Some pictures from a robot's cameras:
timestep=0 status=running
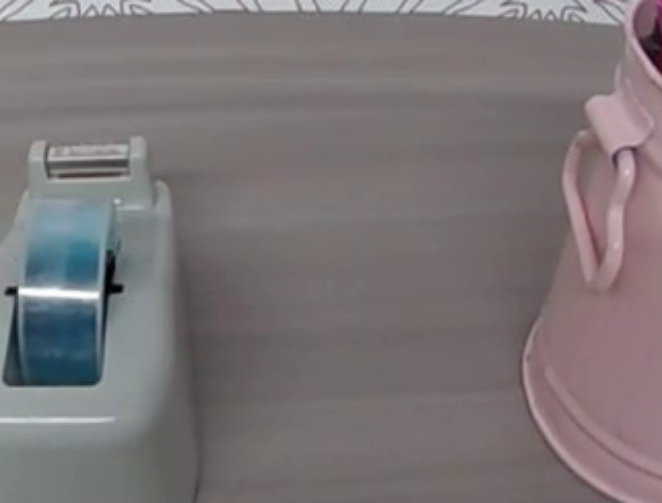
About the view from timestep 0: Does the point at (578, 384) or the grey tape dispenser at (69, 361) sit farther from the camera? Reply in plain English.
The farther one is the point at (578, 384).
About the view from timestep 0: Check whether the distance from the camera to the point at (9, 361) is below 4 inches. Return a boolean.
False
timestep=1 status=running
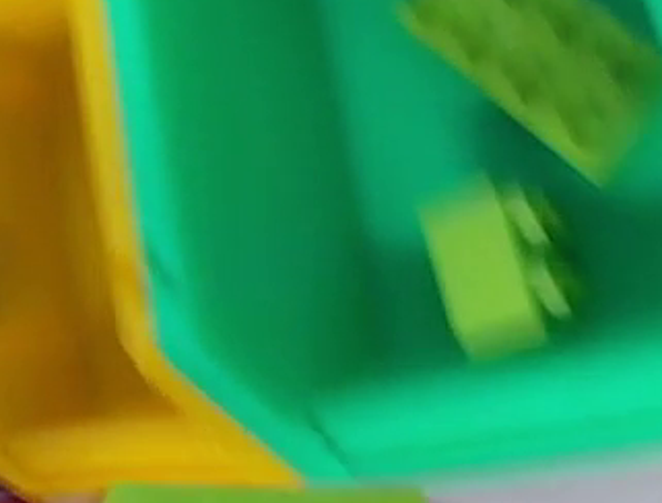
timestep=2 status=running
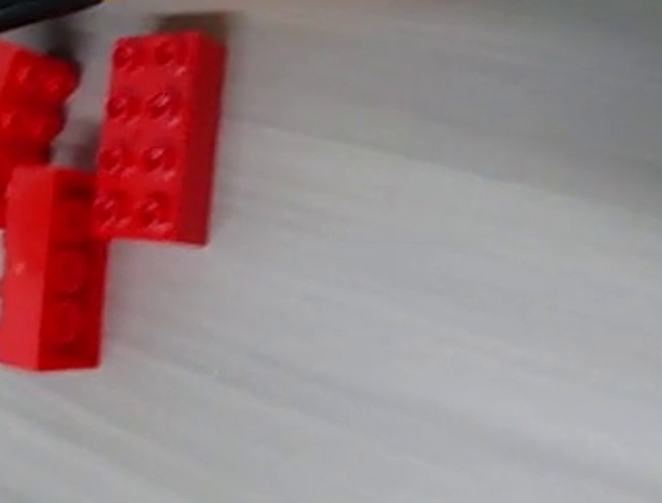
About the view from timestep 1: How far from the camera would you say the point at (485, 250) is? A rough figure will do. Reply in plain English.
Its depth is about 7 inches.
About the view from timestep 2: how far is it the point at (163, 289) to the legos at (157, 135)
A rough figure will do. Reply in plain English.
Roughly 2 inches in a straight line.
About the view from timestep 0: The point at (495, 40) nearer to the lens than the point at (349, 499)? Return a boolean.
False
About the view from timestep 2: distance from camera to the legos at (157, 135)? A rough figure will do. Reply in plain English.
Looks like 10 inches.
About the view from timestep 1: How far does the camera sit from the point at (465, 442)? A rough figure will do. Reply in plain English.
7 inches, roughly.
